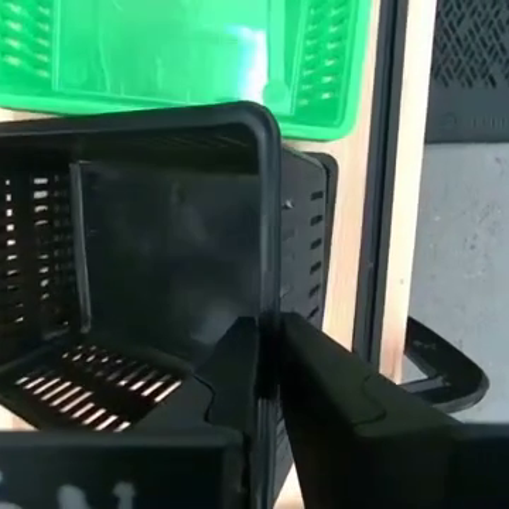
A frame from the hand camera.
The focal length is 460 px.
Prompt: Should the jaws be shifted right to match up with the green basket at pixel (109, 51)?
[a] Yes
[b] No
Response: b

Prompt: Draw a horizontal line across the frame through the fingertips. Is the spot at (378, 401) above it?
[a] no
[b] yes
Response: a

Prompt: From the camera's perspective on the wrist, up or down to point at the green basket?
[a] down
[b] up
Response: b

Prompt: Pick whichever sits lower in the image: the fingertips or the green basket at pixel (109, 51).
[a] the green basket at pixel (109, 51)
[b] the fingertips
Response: b

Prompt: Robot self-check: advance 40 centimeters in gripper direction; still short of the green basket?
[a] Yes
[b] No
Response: b

